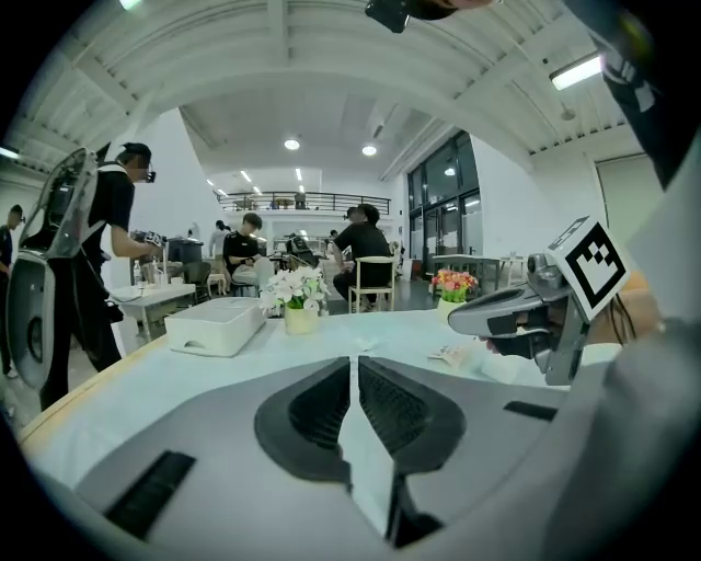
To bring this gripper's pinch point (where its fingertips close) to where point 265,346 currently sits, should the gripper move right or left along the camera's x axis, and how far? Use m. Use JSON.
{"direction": "left", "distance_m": 0.234}

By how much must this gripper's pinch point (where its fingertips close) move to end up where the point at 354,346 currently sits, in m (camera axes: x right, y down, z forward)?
(-0.009, 0.123, 0.291)

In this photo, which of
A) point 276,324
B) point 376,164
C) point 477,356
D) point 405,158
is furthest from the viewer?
point 376,164

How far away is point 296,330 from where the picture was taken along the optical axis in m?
0.449

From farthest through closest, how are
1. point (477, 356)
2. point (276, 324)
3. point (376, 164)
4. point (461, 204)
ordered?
1. point (376, 164)
2. point (461, 204)
3. point (276, 324)
4. point (477, 356)

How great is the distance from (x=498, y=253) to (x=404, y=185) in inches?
187.47

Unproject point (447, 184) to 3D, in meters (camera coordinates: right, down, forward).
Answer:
(2.792, -2.801, 4.221)

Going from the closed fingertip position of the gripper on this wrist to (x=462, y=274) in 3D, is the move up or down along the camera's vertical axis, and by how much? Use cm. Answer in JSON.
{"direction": "up", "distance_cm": 6.3}

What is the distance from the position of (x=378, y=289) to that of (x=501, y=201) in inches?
130.79

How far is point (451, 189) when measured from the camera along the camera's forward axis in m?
4.082

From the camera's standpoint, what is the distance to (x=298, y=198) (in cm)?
631.9

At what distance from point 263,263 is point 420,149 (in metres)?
5.917

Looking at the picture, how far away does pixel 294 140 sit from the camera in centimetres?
444.8

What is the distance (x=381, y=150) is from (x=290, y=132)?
3.395 metres

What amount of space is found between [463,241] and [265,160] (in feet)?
25.700

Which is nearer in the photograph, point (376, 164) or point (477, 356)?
point (477, 356)

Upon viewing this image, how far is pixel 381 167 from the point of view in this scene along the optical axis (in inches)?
251.33

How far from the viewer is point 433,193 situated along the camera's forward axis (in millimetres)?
4879

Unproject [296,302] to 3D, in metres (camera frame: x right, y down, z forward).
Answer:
(-0.168, 0.074, 0.457)

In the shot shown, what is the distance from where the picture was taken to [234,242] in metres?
1.668

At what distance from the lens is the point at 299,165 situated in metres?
6.158

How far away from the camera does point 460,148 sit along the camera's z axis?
137.27 inches

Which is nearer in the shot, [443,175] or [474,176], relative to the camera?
[474,176]

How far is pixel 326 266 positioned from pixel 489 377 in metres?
1.890

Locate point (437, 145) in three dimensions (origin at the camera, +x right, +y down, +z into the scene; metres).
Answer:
(2.575, -4.121, 4.007)

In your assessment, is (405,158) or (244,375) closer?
(244,375)

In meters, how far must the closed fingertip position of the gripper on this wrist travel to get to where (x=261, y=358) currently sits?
0.326
